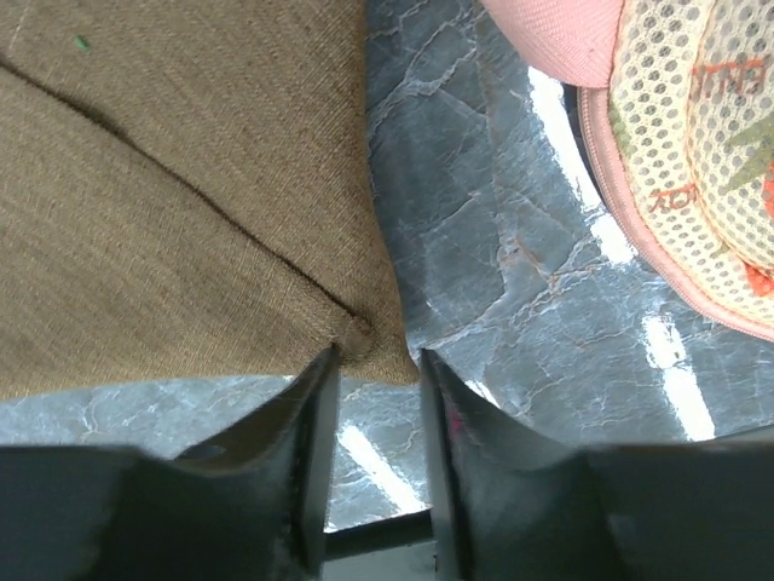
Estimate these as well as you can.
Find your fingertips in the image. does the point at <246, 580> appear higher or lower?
lower

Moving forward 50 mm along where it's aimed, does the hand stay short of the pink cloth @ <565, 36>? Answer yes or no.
no

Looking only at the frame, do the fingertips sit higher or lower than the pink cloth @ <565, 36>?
lower

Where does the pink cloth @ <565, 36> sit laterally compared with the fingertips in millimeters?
43 to the right

